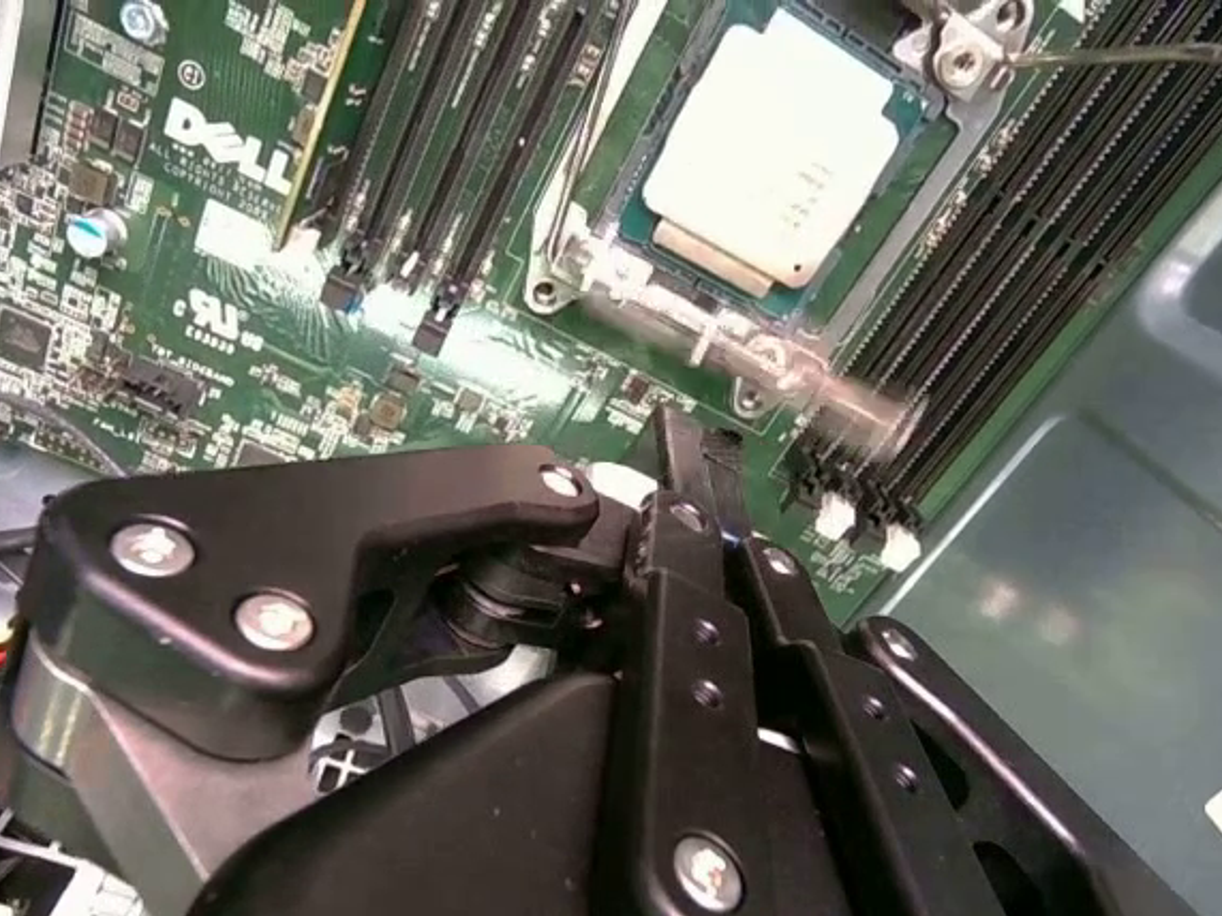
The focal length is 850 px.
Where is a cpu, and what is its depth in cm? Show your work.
Pixel: (784, 150)
Edge pixels: (689, 94), (867, 197)
Span in pixels = sqrt((867 - 689)^2 + (197 - 94)^2) = 206 px
Real span: about 4.2 cm
Depth = focal length * real span / span in pixels = 850 * 4.2 / 206 = 17.3 cm
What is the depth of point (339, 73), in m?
0.140
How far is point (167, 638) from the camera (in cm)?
6.4
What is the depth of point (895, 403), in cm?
20.6
